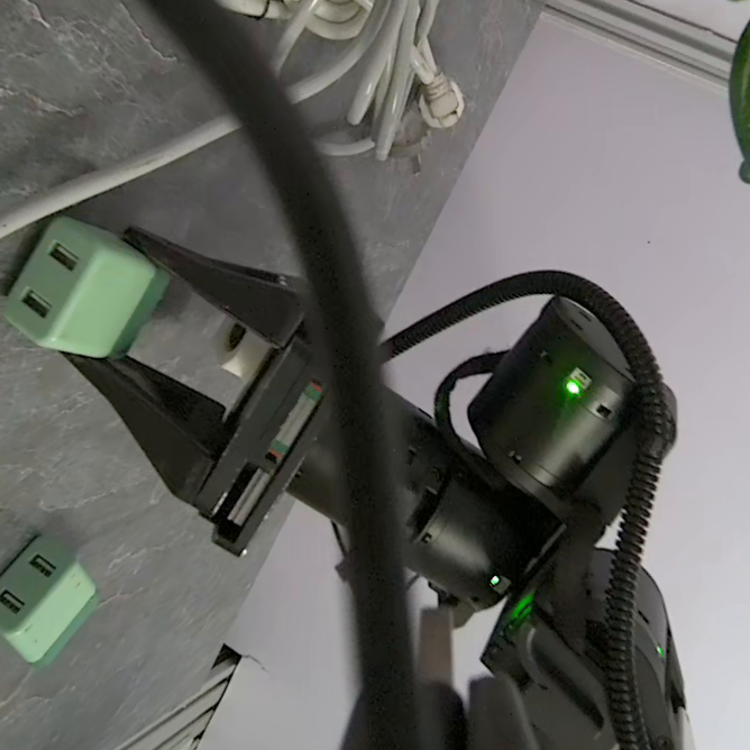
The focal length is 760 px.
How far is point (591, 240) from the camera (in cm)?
75.7
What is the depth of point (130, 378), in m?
0.26
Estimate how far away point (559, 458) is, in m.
0.27
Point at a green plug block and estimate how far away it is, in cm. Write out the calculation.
Location: (84, 294)
Opposite edges: (54, 348), (117, 238)
Size in the image = sqrt((117 - 54)^2 + (348 - 238)^2) = 127 px
True size ≈ 3.9 cm
Distance = focal length * true size / size in the image = 760 * 3.9 / 127 = 23.3 cm
